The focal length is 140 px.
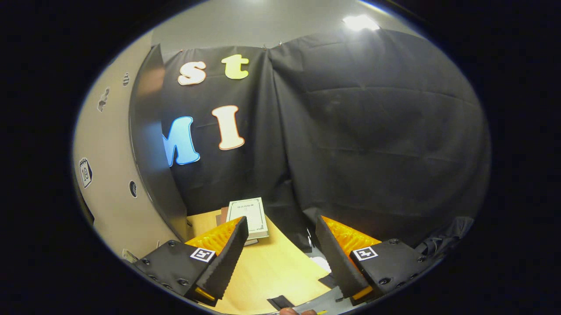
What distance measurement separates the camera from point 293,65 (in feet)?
2.446

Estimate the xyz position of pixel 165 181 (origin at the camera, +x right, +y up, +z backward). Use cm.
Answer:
(-44.7, -9.1, -40.3)

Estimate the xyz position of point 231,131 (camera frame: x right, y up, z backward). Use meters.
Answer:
(-0.318, 0.210, -0.841)

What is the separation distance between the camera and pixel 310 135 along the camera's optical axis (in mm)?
820

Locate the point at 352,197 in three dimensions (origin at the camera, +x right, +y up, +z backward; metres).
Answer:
(0.395, -0.230, -0.687)

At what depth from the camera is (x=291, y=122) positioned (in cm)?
87.3

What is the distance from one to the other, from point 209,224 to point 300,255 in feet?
1.677

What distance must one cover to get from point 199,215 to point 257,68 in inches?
50.07

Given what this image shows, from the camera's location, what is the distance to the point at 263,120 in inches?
36.12

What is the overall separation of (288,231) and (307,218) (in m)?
0.311

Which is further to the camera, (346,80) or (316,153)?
(316,153)

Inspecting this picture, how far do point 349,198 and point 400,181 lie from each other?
0.314 meters

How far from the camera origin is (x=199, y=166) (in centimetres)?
74.9

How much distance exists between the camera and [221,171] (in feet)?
2.730

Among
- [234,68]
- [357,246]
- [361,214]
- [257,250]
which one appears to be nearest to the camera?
[357,246]

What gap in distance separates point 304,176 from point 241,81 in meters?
0.877

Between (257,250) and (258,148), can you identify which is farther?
(258,148)

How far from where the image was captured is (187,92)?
2.071 ft

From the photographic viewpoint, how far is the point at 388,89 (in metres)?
0.416

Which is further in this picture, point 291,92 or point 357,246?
point 291,92

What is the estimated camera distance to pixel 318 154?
2.629ft

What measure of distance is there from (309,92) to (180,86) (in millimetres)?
810

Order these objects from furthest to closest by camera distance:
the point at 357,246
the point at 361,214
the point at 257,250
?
the point at 361,214, the point at 257,250, the point at 357,246
